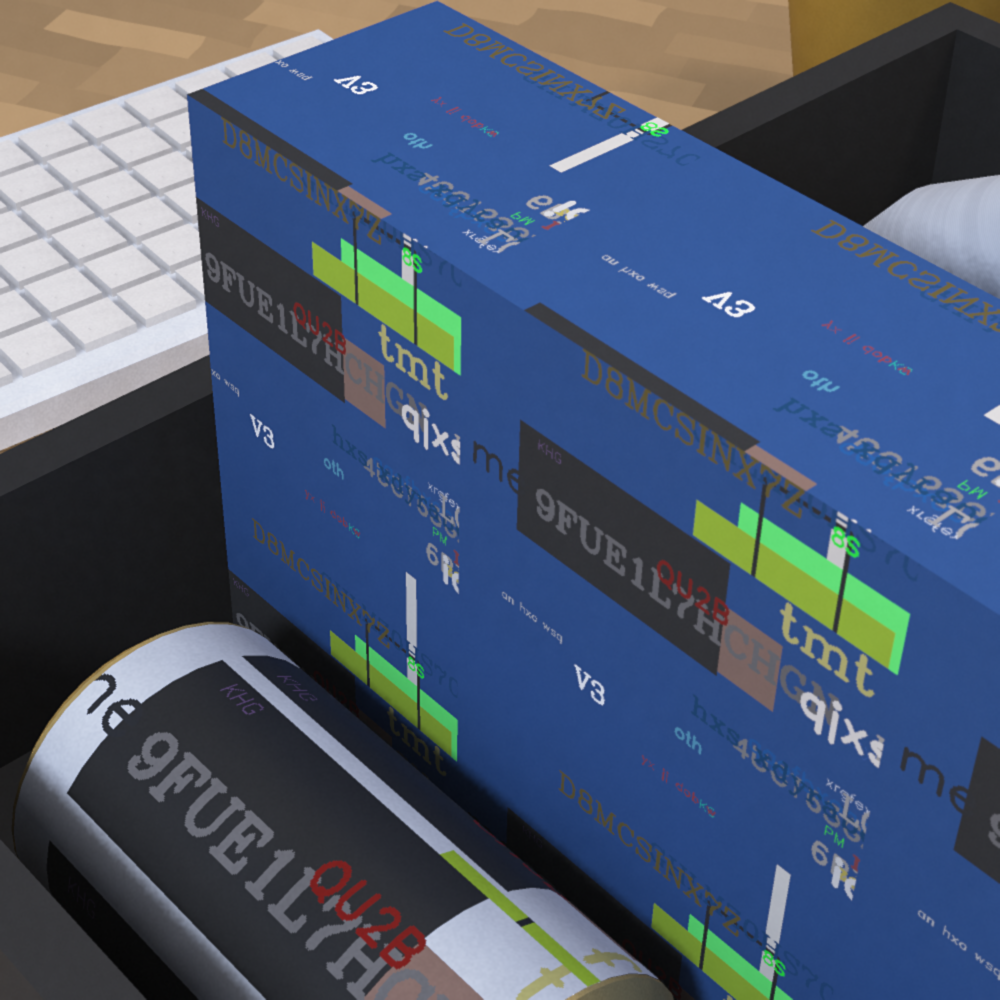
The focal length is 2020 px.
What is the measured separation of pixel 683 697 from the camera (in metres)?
0.325

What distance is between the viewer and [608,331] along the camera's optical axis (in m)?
0.310

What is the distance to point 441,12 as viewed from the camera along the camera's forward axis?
0.392 meters

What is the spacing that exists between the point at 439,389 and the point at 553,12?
16.82 inches

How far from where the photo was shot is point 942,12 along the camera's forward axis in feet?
1.889

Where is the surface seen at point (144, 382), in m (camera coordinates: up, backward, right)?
(0.032, -0.557, -0.098)

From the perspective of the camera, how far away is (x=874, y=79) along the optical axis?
0.552 metres

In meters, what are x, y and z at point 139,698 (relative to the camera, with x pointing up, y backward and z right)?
(-0.037, -0.376, -0.067)

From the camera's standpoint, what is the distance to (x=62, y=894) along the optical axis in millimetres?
379

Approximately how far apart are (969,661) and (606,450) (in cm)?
6.9

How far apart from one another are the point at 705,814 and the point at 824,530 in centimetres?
7.3

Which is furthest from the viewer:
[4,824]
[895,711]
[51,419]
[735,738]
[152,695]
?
[51,419]

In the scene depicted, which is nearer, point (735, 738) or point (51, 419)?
point (735, 738)

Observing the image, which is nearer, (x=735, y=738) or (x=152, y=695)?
(x=735, y=738)

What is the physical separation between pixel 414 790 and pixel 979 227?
15.4cm

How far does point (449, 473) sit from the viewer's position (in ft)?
1.152

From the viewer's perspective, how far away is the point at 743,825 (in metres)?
0.328

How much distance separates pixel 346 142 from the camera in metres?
0.352

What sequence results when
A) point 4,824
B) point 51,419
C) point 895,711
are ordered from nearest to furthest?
point 895,711, point 4,824, point 51,419

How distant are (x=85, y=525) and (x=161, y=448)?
2.3cm

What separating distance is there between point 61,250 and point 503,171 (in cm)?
27.5

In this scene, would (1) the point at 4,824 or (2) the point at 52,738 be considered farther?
(1) the point at 4,824

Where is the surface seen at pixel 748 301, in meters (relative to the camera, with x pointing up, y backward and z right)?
(0.031, -0.317, 0.039)
